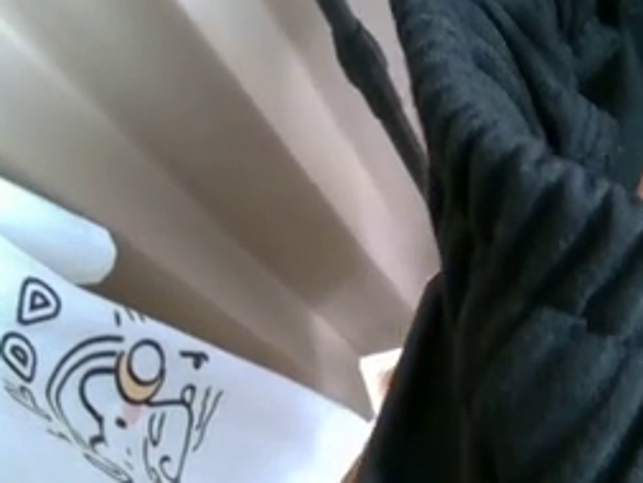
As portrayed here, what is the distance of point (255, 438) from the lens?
844 millimetres

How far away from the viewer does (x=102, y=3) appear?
2.533 feet

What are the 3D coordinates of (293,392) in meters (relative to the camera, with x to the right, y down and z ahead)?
(-0.026, 0.163, 0.899)

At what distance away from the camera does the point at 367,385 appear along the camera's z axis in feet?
4.573

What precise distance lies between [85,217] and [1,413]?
313 millimetres

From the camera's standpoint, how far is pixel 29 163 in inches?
28.84

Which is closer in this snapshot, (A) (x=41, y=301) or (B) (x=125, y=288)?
(A) (x=41, y=301)

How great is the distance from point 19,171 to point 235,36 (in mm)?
264

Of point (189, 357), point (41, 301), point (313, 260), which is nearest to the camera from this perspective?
point (41, 301)

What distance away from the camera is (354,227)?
1160mm

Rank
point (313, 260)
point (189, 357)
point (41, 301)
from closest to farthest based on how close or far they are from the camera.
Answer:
1. point (41, 301)
2. point (189, 357)
3. point (313, 260)

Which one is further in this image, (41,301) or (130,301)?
(130,301)

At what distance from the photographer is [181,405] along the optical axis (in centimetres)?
74.4

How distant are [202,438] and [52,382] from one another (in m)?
0.197

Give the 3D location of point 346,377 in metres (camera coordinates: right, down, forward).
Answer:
(0.045, 0.216, 1.315)

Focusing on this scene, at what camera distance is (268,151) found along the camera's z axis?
38.46 inches

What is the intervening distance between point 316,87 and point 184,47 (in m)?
0.184

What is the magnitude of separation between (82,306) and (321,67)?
1.444ft

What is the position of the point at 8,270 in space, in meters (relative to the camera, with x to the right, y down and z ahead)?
(-0.199, 0.021, 0.585)

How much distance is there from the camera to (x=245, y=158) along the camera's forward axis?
95.9 cm

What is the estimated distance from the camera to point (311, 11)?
35.90 inches

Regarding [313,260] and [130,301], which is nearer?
[130,301]

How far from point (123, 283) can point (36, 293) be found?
22.4 cm
